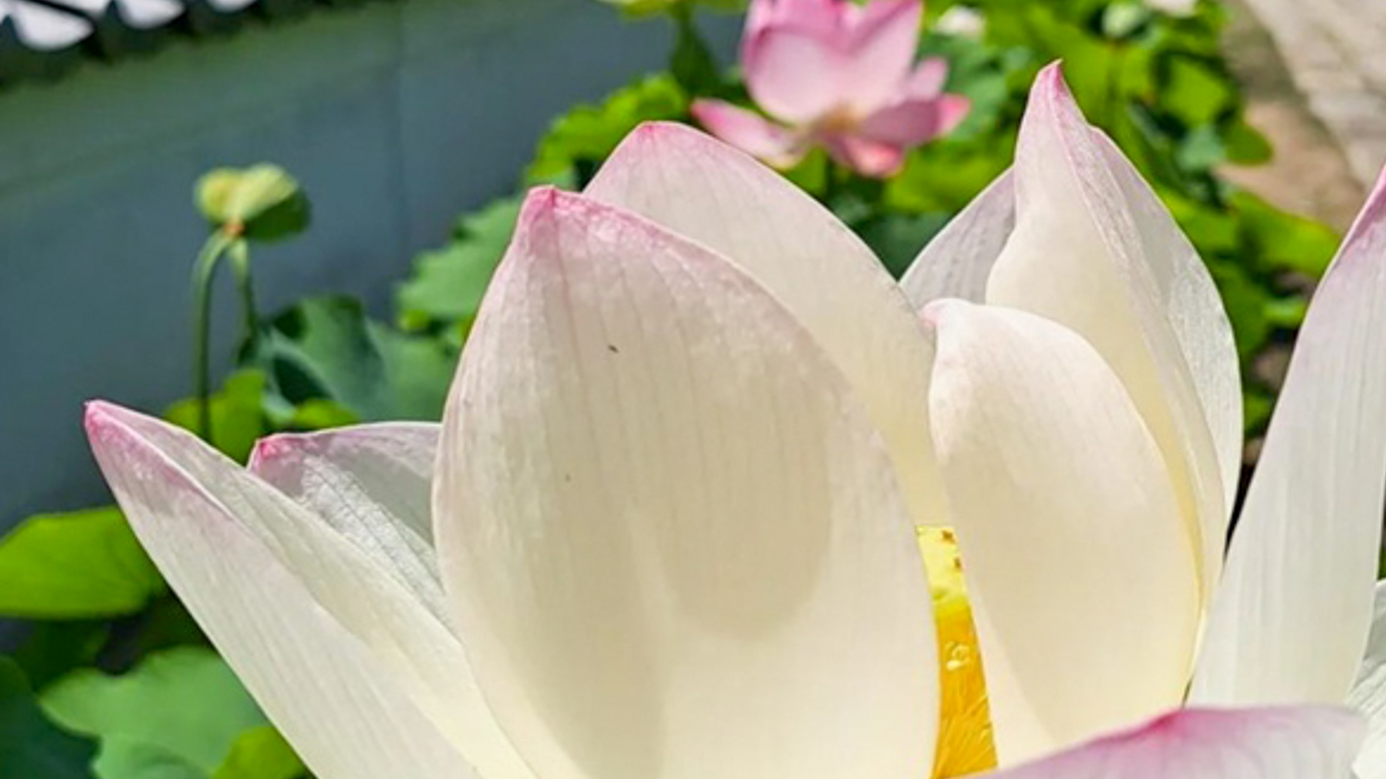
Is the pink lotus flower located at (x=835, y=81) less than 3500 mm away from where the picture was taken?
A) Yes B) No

A)

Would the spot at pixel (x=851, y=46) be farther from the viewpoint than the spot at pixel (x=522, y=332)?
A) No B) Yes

B)

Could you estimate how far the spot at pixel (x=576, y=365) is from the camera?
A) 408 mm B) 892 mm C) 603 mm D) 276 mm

B)

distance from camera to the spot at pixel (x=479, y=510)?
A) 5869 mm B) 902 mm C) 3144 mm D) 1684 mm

B)

